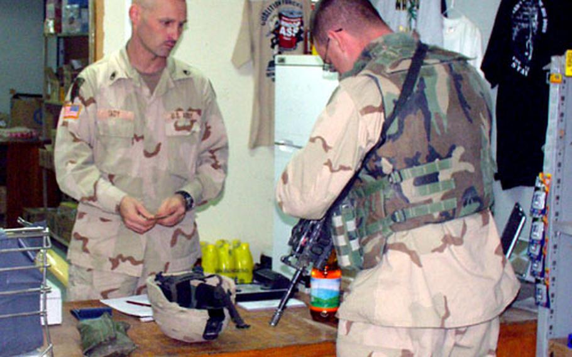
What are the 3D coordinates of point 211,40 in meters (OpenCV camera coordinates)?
(-0.55, -1.01, 5.64)

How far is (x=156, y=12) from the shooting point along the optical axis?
9.57 feet

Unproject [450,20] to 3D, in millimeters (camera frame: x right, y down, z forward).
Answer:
(831, -800, 3885)

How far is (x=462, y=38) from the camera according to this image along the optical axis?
12.2 feet

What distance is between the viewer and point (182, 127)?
3037 millimetres

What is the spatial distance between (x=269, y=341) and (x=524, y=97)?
1.78 meters

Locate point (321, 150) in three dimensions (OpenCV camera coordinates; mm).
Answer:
(83, -66, 1805)

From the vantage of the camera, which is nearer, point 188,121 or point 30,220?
point 188,121

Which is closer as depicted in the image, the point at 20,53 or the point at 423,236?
the point at 423,236

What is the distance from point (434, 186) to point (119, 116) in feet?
4.91

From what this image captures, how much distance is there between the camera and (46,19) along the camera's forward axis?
24.2ft

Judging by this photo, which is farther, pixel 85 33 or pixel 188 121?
pixel 85 33

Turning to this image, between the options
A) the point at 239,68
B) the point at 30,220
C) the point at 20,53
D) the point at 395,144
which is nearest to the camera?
the point at 395,144

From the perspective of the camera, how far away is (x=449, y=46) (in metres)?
3.92

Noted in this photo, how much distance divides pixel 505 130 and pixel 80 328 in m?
2.10

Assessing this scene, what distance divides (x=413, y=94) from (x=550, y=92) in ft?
2.90

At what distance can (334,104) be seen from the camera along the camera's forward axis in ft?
5.99

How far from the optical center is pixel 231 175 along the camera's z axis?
5.82 m

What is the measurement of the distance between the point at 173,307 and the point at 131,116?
1.14 metres

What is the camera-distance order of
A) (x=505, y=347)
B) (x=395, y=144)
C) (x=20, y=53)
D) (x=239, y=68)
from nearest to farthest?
1. (x=395, y=144)
2. (x=505, y=347)
3. (x=239, y=68)
4. (x=20, y=53)

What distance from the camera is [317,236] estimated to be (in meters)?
2.06

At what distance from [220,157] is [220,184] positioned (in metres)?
0.12

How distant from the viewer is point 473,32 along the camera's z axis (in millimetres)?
3672
